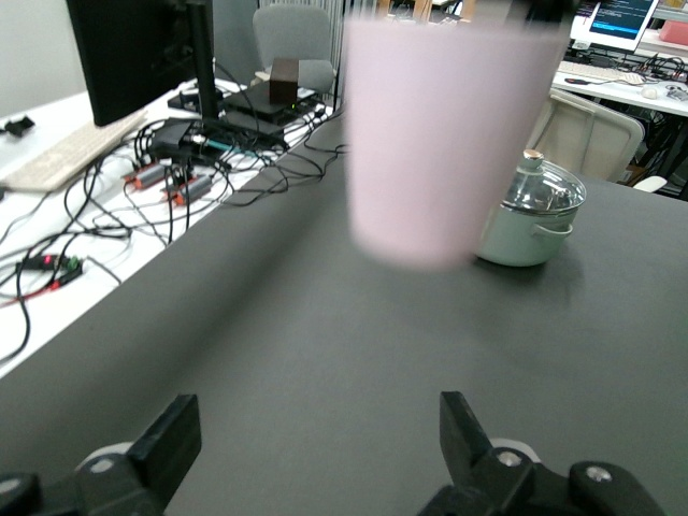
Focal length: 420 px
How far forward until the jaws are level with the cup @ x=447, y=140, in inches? 3.3 inches
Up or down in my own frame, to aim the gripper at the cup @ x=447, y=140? up
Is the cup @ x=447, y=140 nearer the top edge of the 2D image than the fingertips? yes
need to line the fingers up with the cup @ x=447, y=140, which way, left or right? right
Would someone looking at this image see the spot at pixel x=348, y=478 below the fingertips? yes
